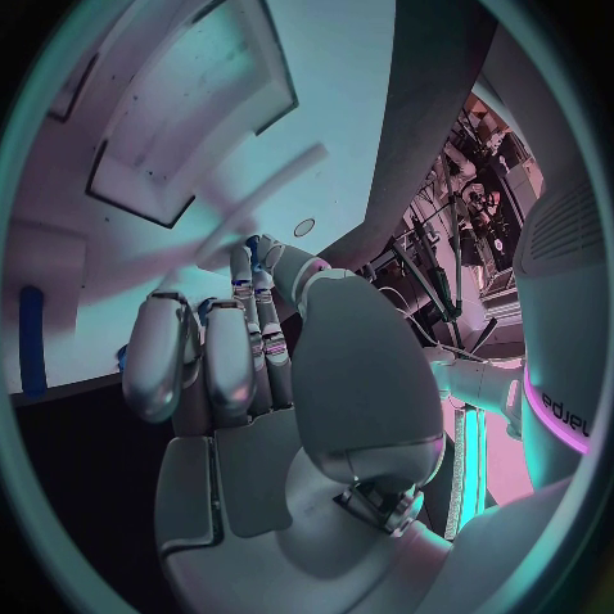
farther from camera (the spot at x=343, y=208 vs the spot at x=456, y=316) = The spot at x=456, y=316
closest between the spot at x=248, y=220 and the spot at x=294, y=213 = The spot at x=248, y=220
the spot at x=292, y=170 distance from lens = 95 millimeters
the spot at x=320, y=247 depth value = 232 millimeters
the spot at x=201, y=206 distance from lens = 80 millimeters
